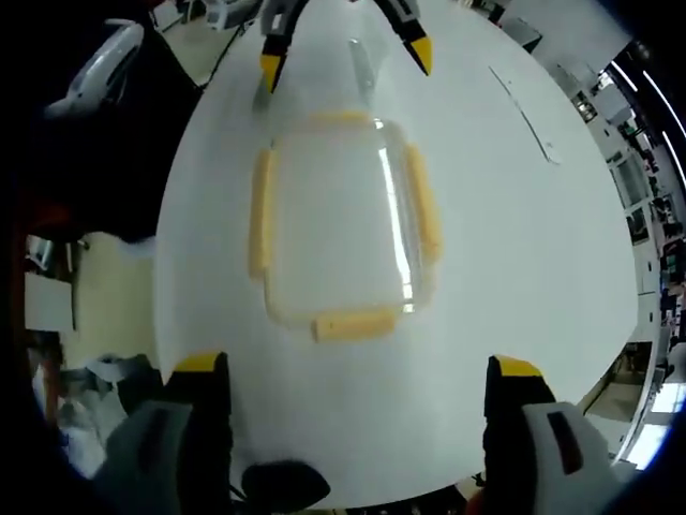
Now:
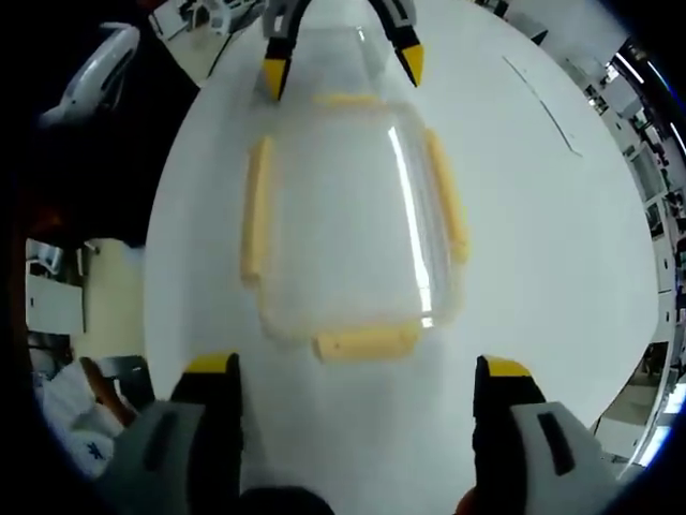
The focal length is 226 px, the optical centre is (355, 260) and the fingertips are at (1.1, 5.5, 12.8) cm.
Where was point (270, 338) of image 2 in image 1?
[275, 322]
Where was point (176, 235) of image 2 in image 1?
[186, 233]
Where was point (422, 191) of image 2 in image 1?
[402, 202]
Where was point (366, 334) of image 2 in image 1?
[356, 317]
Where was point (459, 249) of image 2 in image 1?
[432, 249]
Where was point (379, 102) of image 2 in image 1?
[370, 118]
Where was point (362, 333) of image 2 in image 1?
[353, 316]
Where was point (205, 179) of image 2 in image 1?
[212, 182]
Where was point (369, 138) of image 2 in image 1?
[360, 153]
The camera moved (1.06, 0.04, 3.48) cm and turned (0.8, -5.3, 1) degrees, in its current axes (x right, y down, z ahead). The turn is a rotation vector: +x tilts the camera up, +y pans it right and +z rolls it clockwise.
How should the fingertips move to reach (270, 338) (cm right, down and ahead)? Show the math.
In image 1: (275, 322)
Lens distortion: small
Corrected for the turn = (275, 322) rotated by (-0.8, 5.3, -1) degrees = (299, 325)
Parallax in x = 299 - 270 = 29 px
Pixels from centre = 299 - 355 = -56 px
Depth = (focal length * move right - pixels from centre * move ahead) / parallax = (226 * 1.06 - (-56) * 3.48) / 29 = (239.56 - (-194.88)) / 29 = 434.44 / 29 = 15.0 cm
Right of the camera: about -6.2 cm
Down from the camera: about 5.7 cm
From the fingertips = (right, down, depth) - fingertips = (-6.2, 5.7, 15.0) - (1.1, 5.5, 12.8) = (-7.3, 0.2, 2.2) cm
Is that point where the fingertips would close? no
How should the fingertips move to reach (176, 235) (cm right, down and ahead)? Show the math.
In image 1: (186, 233)
Lens distortion: too large to triangulate
Depth: about 15.5 cm
Right of the camera: about -16.1 cm
Down from the camera: about -2.3 cm
From the fingertips = (right, down, depth) - fingertips = (-16.1, -2.3, 15.5) - (1.1, 5.5, 12.8) = (-17.2, -7.8, 2.7) cm
Is that point where the fingertips would close? no
